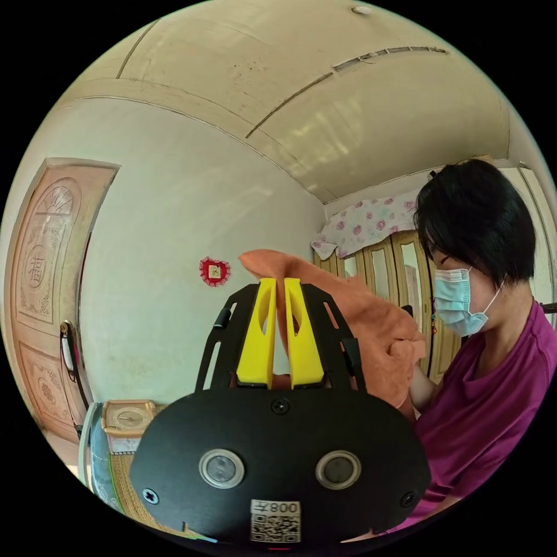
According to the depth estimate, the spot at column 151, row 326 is 36.9 inches from the camera.
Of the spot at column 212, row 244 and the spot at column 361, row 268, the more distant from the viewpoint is the spot at column 361, row 268.
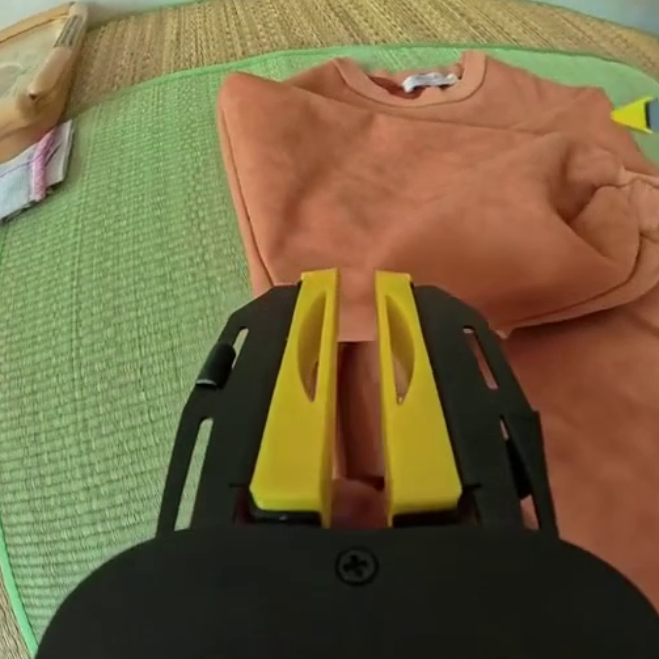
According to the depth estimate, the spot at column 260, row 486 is 2.7 inches from the camera.
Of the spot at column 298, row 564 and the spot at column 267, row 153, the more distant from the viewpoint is the spot at column 267, row 153.
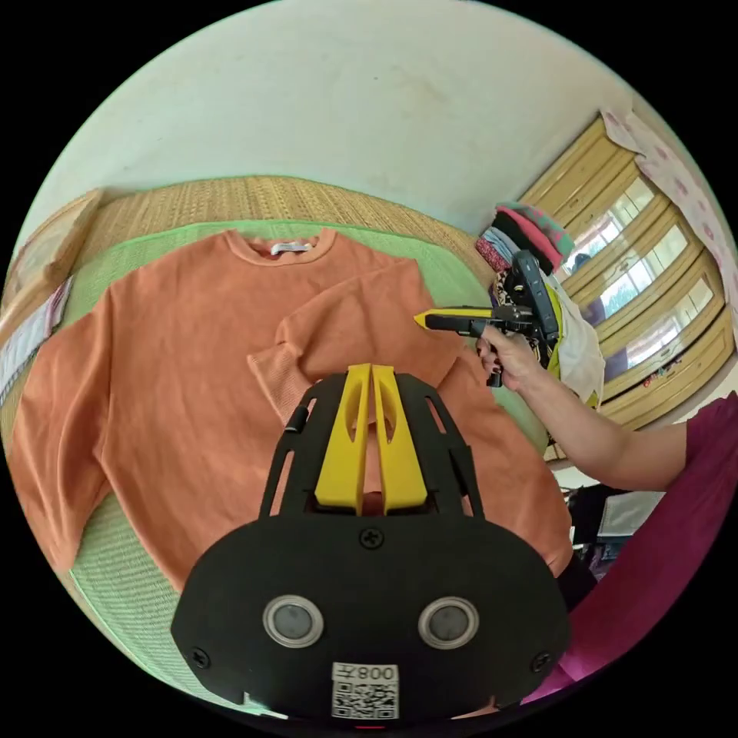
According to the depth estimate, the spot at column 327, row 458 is 2.9 inches from the camera.
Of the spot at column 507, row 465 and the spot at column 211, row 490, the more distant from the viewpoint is the spot at column 507, row 465.
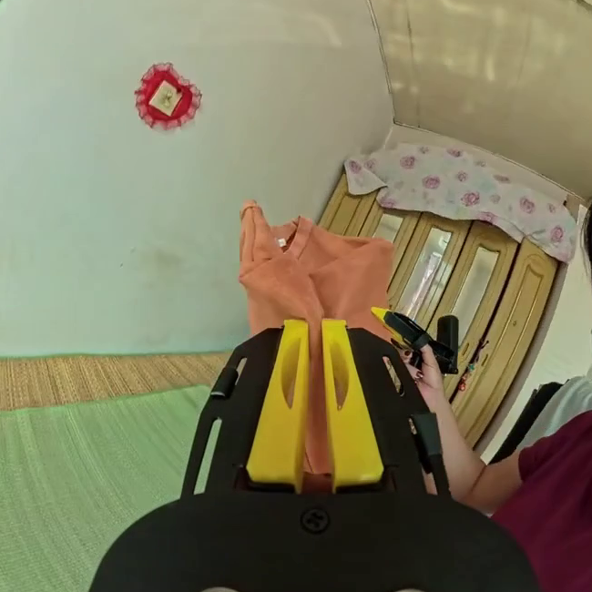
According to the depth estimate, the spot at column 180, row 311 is 51.2 inches from the camera.
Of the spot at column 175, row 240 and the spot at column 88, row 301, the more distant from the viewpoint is the spot at column 175, row 240.
